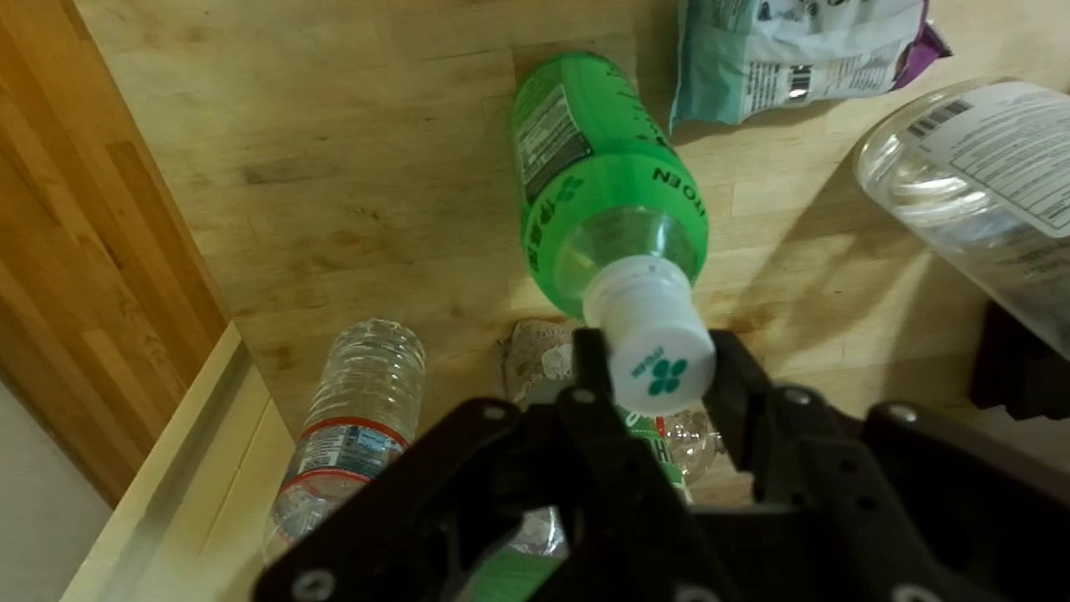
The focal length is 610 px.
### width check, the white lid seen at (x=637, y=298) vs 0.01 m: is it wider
Yep.

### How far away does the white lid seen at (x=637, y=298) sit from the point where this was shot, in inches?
6.3 in.

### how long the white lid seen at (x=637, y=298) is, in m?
0.045 m.

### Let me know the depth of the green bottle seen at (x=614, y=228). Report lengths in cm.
18.4 cm.

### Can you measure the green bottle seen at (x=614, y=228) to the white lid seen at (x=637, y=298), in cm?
3.1 cm.

